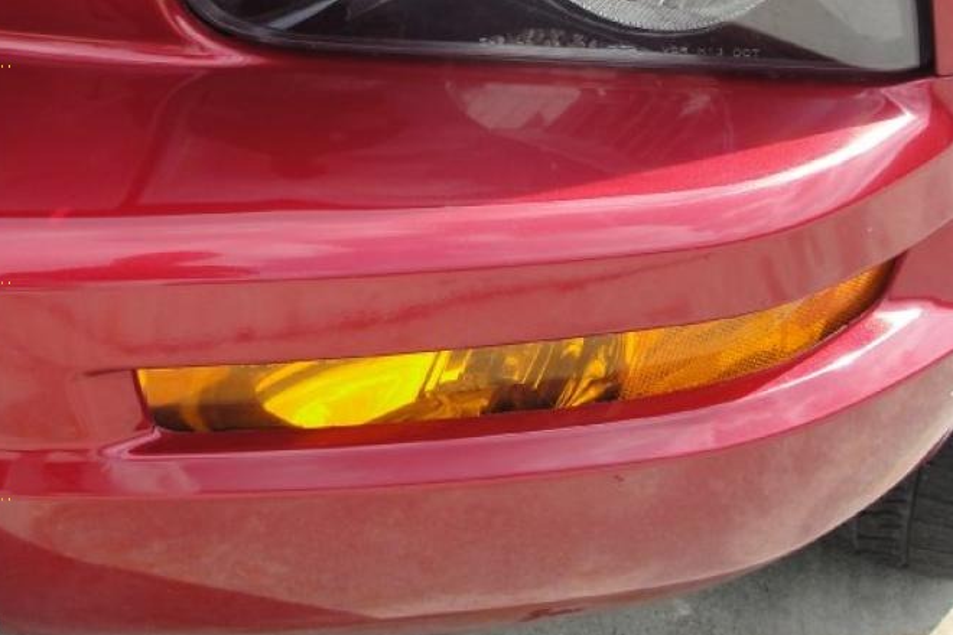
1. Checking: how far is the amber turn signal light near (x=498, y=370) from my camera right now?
45.1 inches
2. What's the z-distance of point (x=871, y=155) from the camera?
44.6 inches
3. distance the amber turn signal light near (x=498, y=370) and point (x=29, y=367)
8.5 inches
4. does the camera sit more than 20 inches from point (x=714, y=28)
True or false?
true
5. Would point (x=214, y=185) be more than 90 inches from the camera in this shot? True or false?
false
